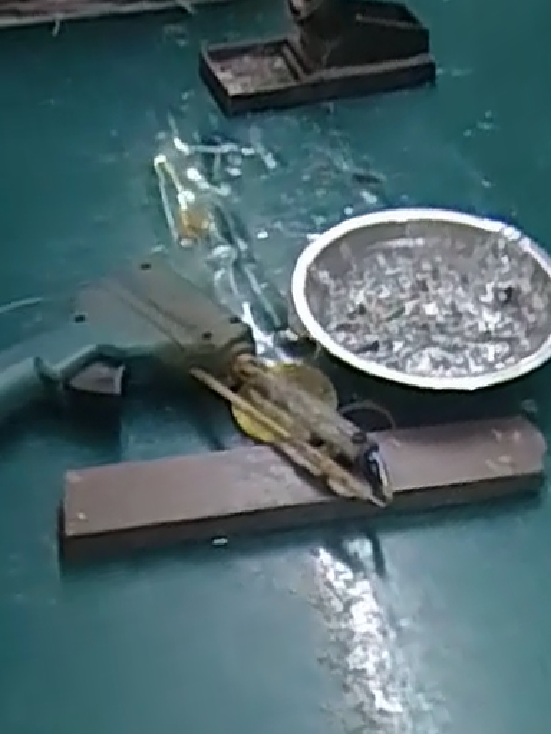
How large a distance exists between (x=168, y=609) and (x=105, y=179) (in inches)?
12.13

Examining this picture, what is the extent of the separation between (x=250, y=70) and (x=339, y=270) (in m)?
0.24

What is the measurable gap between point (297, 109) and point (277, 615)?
0.39 metres

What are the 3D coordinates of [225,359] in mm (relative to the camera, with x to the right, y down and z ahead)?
(-22, -3, 472)

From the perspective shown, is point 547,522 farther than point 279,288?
No

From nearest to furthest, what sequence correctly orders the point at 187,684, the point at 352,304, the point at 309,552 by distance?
the point at 187,684 < the point at 309,552 < the point at 352,304

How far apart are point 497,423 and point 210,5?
1.464 ft

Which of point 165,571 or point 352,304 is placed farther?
point 352,304

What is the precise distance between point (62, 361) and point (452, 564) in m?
0.19

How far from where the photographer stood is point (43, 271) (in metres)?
0.62

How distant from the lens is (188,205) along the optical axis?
1.976 feet

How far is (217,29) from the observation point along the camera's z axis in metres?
0.75

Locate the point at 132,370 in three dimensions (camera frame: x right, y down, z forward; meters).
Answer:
(-0.064, 0.002, 0.473)

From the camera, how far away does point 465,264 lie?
0.52 meters

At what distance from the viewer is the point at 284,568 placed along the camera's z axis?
1.374 ft

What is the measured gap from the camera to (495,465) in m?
0.44

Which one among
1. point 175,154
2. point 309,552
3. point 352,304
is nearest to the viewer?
point 309,552

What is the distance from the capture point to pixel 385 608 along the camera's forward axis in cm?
40.1

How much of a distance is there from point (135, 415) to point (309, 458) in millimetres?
93

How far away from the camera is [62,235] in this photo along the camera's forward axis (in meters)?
0.62

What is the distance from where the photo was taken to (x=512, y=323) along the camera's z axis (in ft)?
1.63

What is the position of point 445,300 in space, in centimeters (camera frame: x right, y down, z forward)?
(8.5, -3.3, 52.3)

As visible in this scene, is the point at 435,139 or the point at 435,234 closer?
the point at 435,234
